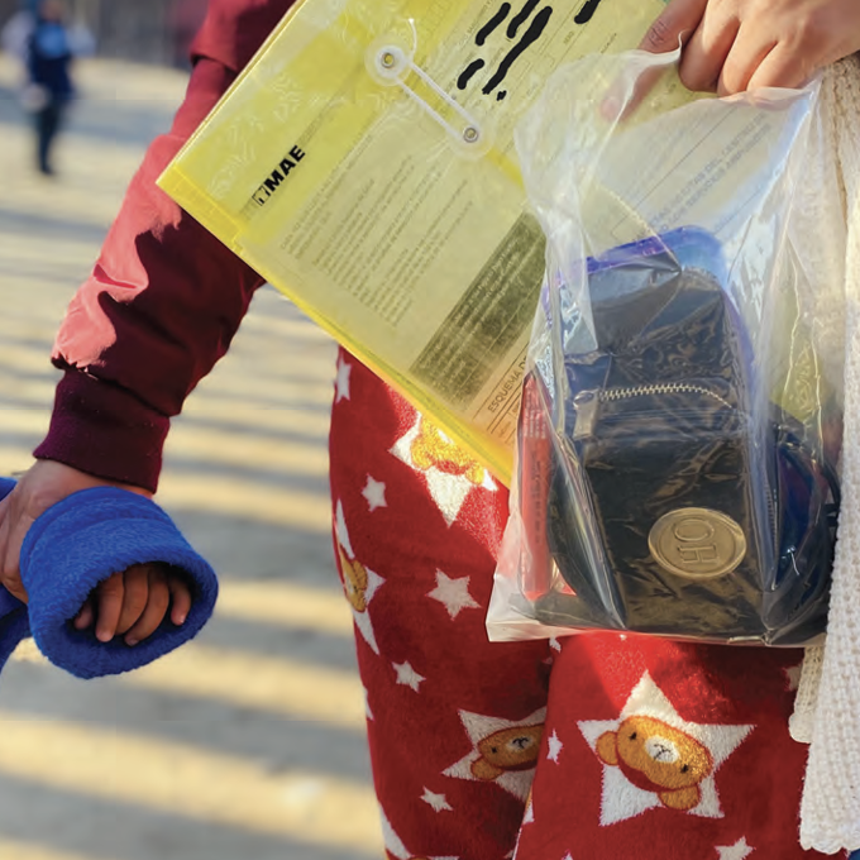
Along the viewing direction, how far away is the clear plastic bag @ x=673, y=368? 1168 mm
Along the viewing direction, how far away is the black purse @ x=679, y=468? 1168 mm
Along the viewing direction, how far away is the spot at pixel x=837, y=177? 1246 mm
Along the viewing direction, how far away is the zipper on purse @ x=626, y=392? 1173 mm
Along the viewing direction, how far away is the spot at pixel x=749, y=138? 1229 mm
